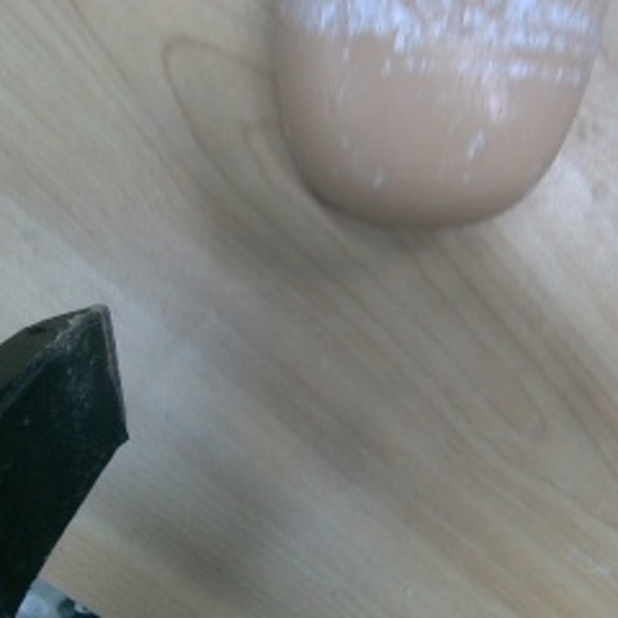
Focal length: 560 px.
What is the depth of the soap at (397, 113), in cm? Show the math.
True span ~ 5.1 cm
Edges: (281, 113), (575, 113)
Apparent span = 575 - 281 = 294 px
Distance from the camera = focal length * true span / apparent span = 560 * 5.1 / 294 = 9.7 cm
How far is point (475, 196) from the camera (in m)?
0.100
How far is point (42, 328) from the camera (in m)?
0.078
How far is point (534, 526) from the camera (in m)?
0.150
